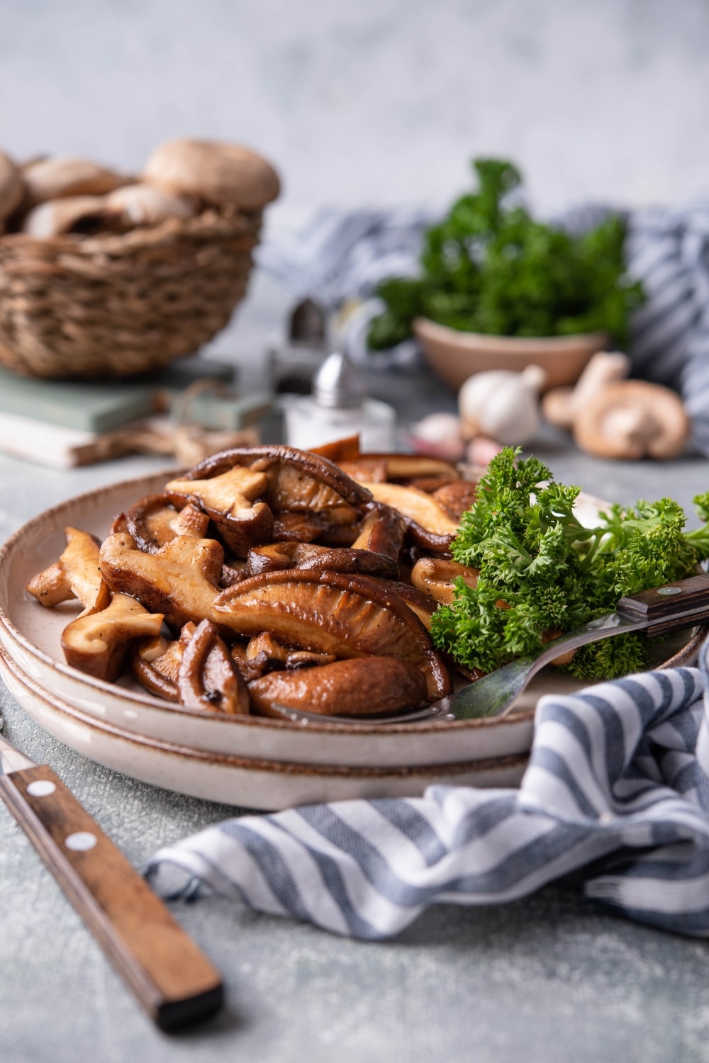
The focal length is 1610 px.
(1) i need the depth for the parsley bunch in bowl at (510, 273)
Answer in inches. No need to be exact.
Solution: 36 in
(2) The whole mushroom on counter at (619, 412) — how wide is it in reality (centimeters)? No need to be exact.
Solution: 5 cm
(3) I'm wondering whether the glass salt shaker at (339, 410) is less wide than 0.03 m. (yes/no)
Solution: no
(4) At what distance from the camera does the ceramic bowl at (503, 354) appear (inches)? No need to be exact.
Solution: 35 in
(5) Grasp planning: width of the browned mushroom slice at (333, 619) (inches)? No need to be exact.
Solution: 1 in
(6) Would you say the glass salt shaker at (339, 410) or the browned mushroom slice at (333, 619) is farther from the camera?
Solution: the glass salt shaker
